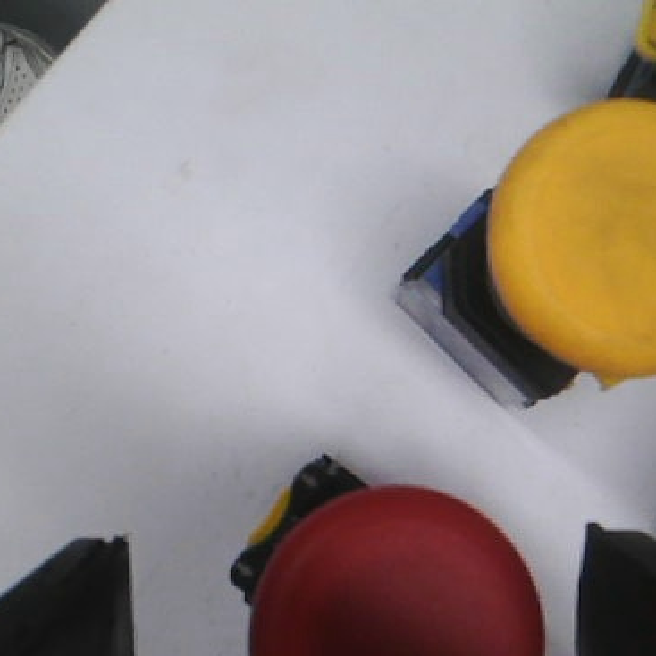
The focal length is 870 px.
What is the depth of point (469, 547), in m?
0.113
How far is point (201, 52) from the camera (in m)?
0.190
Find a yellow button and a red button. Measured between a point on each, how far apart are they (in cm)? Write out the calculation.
Yellow button: pixel (624, 227), depth: about 11.8 cm
Red button: pixel (397, 630), depth: about 11.1 cm
Offset across the image: about 6.1 cm
Depth offset = 11.8 - 11.1 = 0.7 cm
Total distance = sqrt(offset across the image^2 + depth offset^2) = sqrt(6.1^2 + 0.7^2) = 6.1 cm
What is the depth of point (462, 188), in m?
0.193
